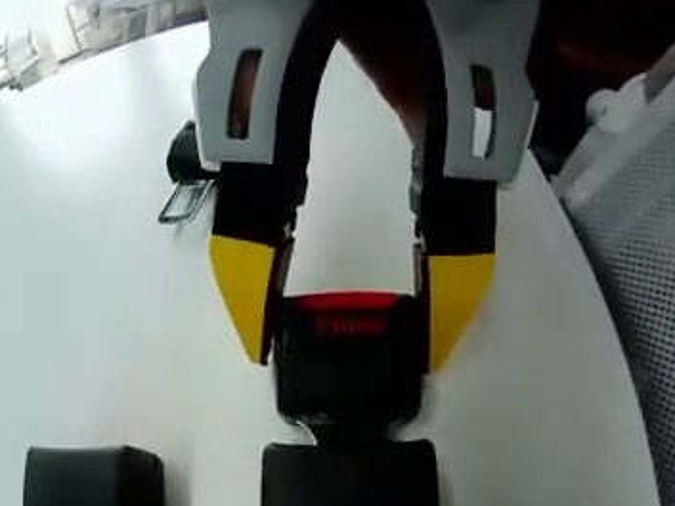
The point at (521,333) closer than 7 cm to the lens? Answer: no
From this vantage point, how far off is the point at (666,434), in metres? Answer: 0.129 m
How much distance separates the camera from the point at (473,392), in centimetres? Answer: 13.7 cm
